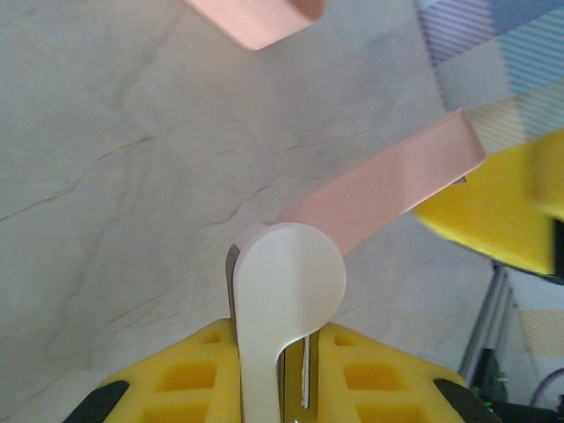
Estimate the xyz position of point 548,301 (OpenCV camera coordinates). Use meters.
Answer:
(0.444, 0.146, 0.560)

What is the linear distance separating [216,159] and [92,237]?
71 millimetres

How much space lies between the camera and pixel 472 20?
0.51 metres

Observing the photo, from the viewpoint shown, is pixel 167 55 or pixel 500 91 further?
pixel 500 91

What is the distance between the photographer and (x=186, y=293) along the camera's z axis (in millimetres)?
148

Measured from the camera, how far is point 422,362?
68 mm

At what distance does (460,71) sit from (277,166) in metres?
0.48

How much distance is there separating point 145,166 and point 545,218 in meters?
0.16

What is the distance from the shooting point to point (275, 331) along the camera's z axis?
0.07 m

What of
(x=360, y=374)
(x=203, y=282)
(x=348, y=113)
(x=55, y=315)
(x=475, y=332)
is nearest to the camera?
(x=360, y=374)

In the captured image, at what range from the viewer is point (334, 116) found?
26.6 cm

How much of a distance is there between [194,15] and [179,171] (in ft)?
0.29

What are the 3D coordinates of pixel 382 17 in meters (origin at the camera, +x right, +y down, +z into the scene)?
(0.118, -0.220, 0.386)

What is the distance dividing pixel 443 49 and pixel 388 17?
0.20 m

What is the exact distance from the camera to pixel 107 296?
12.4cm

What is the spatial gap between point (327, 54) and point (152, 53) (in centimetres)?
16.3

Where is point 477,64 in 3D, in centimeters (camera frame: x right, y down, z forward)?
(30.7, -22.7, 52.5)

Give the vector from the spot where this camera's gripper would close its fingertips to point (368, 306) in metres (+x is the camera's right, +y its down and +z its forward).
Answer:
(0.066, 0.032, 0.157)

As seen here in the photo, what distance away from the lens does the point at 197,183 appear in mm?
163

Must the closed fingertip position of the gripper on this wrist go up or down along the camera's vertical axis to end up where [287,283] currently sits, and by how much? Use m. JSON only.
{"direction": "up", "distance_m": 0.020}

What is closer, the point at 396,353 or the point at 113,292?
the point at 396,353

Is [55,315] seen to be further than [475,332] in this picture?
No

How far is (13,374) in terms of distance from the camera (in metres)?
0.10

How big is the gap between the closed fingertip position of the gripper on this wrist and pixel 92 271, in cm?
7.4

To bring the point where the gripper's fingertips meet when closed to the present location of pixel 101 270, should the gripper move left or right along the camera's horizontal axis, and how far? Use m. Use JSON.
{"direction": "left", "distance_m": 0.064}

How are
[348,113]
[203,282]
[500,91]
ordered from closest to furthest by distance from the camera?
[203,282] → [348,113] → [500,91]

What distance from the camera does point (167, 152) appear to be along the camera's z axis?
15.4cm
